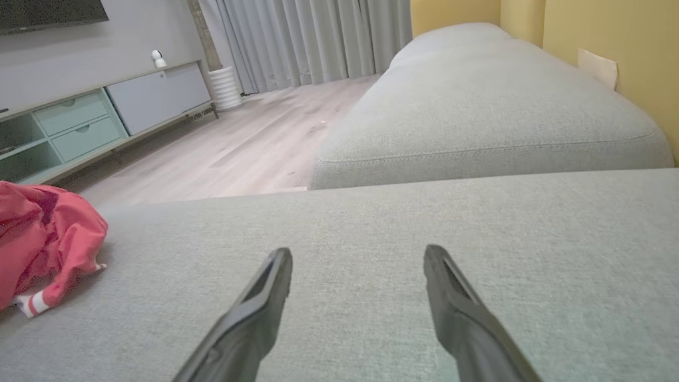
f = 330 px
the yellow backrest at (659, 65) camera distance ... 0.503 metres.
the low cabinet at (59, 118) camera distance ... 1.863 metres.
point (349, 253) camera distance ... 0.232 metres.
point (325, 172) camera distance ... 0.572 metres.
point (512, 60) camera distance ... 0.844 metres.
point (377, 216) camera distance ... 0.277 metres.
